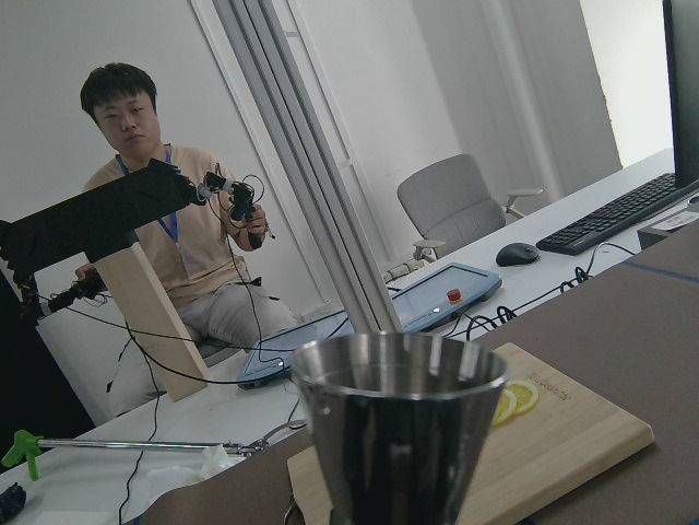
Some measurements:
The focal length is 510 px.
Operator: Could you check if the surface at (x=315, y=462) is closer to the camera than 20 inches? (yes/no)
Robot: no
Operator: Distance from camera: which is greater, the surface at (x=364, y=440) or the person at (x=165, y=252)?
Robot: the person at (x=165, y=252)
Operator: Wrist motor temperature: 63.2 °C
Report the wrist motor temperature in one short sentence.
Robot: The wrist motor temperature is 63.2 °C.
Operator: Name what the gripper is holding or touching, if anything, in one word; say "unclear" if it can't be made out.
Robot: Cup
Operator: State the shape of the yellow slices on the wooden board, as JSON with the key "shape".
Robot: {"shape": "round"}
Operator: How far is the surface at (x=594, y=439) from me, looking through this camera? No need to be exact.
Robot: 18 inches
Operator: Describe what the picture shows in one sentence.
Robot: A shiny metal cup is in the foreground by a wooden board with yellow slices, while a person sits behind a white desk with a robot-control rig, a keyboard, a mouse and a grey chair nearby.
